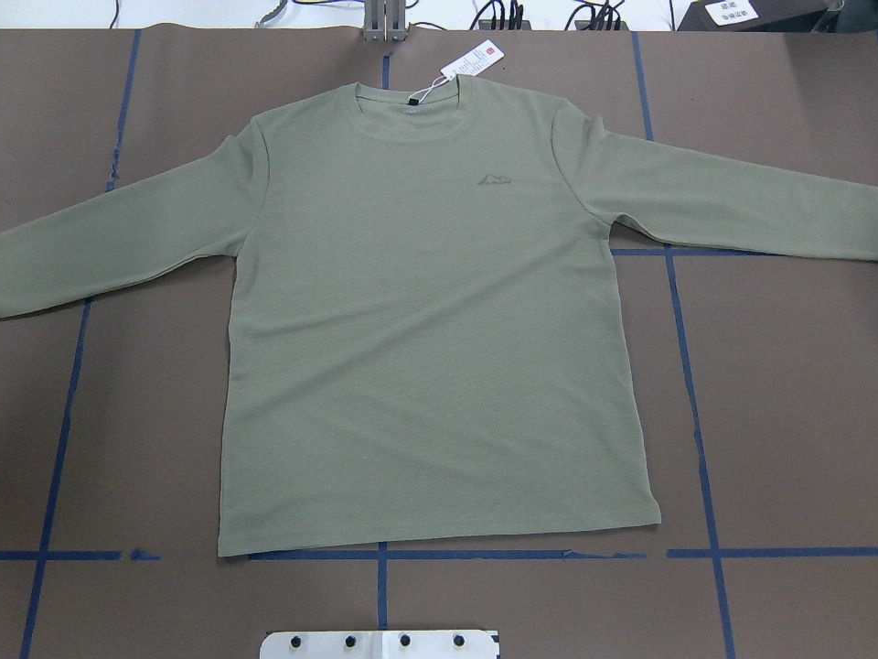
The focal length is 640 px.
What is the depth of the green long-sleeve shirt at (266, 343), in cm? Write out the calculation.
Real span ≈ 59.8 cm
Edge pixels: (247, 133), (285, 553)
Span in the image = √((285 − 247)² + (553 − 133)²) = 422 px
Depth = focal length × real span / span in the image = 640 × 59.8 / 422 = 90.7 cm
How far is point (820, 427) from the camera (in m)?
0.820
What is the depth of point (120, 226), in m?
0.902
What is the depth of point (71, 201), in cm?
92.3
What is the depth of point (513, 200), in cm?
92.7
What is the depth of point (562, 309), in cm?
86.0
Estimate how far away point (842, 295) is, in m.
0.885
